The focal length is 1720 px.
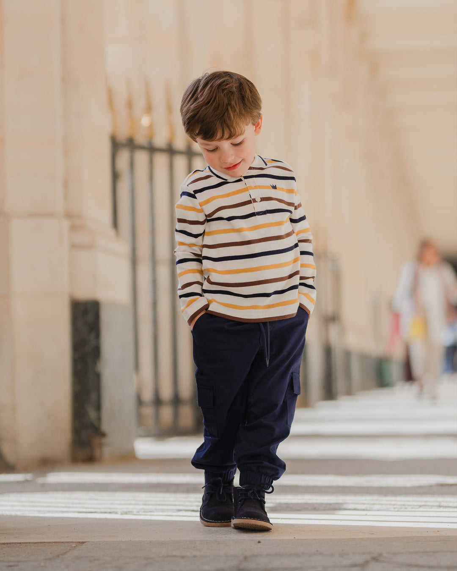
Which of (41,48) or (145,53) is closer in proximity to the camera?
(41,48)

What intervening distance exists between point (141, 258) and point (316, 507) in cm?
756

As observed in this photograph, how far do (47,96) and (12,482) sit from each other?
2.17 meters

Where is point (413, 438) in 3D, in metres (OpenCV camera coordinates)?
(1.20, 1.00, 11.21)

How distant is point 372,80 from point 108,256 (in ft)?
120

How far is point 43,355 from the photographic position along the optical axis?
8257 mm

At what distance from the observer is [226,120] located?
4749 mm

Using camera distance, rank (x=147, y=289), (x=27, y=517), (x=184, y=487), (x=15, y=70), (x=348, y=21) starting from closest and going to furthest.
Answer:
(x=27, y=517), (x=184, y=487), (x=15, y=70), (x=147, y=289), (x=348, y=21)

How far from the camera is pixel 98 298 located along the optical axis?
866 cm

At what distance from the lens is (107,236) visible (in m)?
9.13

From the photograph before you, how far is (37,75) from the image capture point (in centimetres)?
856

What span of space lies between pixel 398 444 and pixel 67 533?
5978 millimetres

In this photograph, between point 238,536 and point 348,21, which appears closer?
point 238,536

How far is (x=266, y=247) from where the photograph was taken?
4.94 m

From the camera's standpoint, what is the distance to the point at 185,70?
46.9 ft

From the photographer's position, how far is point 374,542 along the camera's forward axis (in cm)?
402

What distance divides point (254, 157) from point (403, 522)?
45.8 inches

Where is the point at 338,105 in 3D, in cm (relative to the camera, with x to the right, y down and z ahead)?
(191, -313, 2998)

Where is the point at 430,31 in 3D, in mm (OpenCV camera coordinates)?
(4635, -5831, 39643)

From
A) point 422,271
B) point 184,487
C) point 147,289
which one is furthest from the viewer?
point 422,271

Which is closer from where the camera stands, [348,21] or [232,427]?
[232,427]

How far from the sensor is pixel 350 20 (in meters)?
34.8

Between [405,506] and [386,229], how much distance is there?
45.3m
